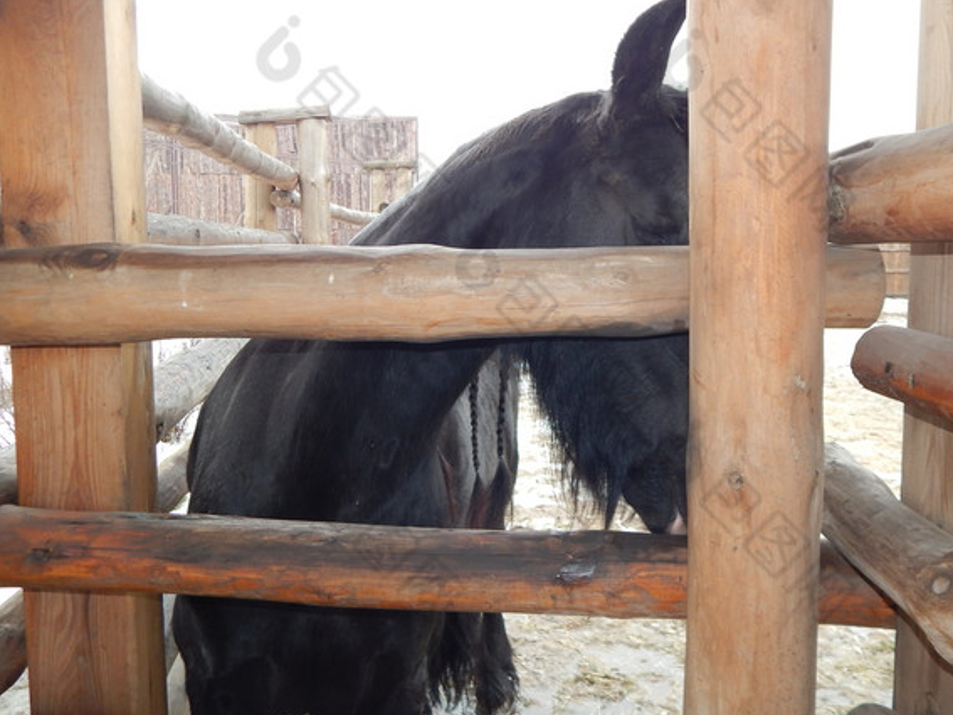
[INFO] line length the wooden log seen at column 357, row 567 to the vertical wooden post seen at column 313, row 180: 2.65 m
